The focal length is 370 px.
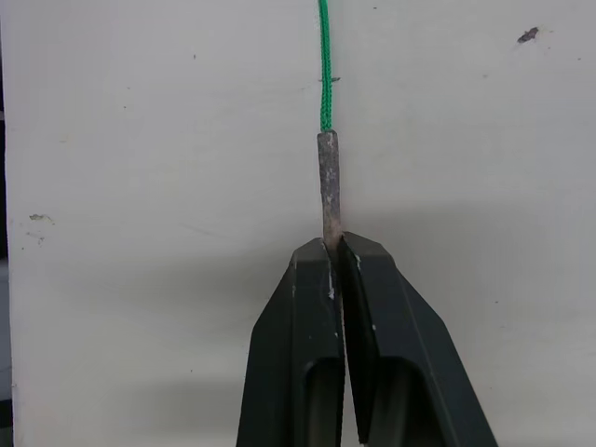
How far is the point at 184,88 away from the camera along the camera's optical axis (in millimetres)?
110

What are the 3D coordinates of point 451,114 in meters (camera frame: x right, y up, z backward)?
(0.044, 0.030, -0.104)

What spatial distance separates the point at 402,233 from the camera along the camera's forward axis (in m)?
0.099

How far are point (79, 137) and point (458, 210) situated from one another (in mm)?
114

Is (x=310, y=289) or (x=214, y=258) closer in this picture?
(x=310, y=289)

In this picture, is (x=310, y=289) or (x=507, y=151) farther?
(x=507, y=151)

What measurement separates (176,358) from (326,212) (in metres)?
0.057

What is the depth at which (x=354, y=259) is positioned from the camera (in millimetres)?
79

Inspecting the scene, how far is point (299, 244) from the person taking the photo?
101 mm

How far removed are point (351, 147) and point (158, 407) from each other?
8.9 cm

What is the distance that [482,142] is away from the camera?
0.103 m

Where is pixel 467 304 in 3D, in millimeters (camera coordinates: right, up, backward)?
(45, -22, -96)

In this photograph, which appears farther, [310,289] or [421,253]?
[421,253]

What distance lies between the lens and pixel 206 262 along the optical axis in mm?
102

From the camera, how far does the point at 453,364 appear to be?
0.060 m

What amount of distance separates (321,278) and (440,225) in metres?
0.045

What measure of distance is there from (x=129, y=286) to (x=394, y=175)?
0.265 ft

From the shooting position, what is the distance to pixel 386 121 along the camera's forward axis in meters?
0.104

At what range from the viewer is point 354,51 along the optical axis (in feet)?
0.350

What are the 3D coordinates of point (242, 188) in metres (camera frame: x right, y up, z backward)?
(-0.016, 0.009, -0.104)

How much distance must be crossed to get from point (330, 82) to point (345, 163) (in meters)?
0.024
